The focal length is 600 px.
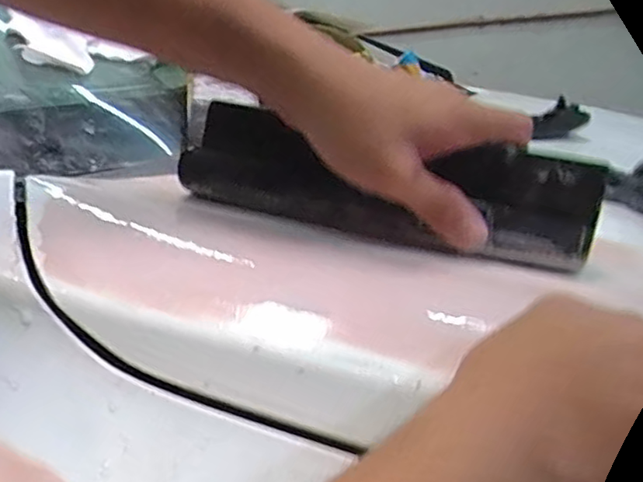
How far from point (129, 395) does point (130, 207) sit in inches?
5.68

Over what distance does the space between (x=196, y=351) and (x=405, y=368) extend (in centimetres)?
8.8

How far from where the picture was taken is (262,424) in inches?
9.76

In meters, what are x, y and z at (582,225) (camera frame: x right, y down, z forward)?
(0.136, -0.008, 0.317)

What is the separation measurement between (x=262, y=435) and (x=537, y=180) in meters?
0.195

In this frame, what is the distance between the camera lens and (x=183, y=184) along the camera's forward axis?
1.223ft

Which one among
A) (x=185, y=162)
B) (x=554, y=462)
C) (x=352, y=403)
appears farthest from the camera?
(x=185, y=162)

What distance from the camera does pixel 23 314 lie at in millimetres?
282

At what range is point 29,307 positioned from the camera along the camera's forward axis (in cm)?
28.2

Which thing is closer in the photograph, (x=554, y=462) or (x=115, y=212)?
(x=554, y=462)

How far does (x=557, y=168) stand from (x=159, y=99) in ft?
1.408

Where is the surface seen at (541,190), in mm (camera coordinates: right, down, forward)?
(118, -27, 323)

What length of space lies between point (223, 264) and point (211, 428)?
113 mm

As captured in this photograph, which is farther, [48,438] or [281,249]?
[281,249]

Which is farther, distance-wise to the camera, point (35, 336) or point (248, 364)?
point (35, 336)

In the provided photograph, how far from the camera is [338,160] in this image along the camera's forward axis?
0.314 meters

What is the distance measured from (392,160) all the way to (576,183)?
0.327ft

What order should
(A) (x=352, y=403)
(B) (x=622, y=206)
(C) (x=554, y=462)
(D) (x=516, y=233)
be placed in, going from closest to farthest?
1. (C) (x=554, y=462)
2. (A) (x=352, y=403)
3. (D) (x=516, y=233)
4. (B) (x=622, y=206)

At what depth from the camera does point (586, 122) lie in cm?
63.8

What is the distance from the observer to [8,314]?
0.284m

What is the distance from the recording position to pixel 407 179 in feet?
1.010

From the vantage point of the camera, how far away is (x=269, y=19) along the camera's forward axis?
293 mm

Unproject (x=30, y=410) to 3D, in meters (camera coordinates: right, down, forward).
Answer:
(-0.130, 0.075, 0.270)
